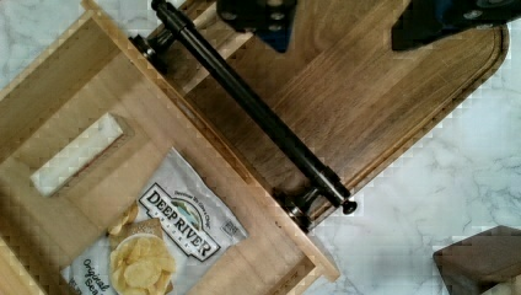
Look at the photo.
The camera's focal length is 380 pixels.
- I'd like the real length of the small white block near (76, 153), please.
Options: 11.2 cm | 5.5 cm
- 11.2 cm
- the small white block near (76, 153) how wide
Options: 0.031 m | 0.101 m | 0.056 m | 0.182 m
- 0.031 m
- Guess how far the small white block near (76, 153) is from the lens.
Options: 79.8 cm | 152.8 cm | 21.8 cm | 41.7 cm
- 41.7 cm
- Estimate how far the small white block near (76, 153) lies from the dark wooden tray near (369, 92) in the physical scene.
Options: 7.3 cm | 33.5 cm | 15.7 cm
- 33.5 cm
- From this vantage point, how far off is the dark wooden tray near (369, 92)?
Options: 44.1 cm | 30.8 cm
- 44.1 cm
